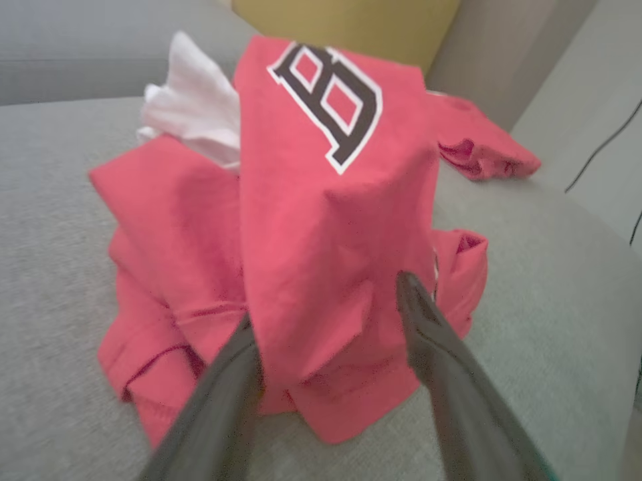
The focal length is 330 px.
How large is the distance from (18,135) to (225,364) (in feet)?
0.896

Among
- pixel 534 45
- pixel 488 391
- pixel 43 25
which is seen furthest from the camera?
pixel 534 45

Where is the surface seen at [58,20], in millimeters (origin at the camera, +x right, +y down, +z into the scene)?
(-362, -304, 460)

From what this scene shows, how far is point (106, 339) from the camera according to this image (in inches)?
5.31

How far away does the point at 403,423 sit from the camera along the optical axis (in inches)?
6.30

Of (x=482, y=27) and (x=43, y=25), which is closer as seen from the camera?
(x=43, y=25)

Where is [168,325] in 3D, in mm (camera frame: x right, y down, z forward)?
(-57, 32, 124)

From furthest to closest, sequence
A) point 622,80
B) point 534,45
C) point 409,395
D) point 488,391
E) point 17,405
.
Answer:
point 622,80 > point 534,45 > point 409,395 > point 17,405 > point 488,391

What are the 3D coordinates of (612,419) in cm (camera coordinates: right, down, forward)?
(21.5, 13.3, 21.5)

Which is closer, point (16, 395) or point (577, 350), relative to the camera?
point (16, 395)

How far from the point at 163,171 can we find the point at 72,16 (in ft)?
1.808

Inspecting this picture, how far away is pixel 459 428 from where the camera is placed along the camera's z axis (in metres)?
0.060

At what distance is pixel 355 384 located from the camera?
14.4cm

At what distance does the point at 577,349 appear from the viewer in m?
0.251

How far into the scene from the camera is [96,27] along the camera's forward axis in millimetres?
481

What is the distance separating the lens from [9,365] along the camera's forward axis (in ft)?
0.417

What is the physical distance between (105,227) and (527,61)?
81.9cm

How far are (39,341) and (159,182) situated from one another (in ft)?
0.290

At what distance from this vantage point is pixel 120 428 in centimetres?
12.3

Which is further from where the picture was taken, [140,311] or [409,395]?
[409,395]

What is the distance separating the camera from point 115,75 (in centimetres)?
45.7

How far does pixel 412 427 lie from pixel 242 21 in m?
0.880

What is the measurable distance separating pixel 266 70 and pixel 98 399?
145 mm
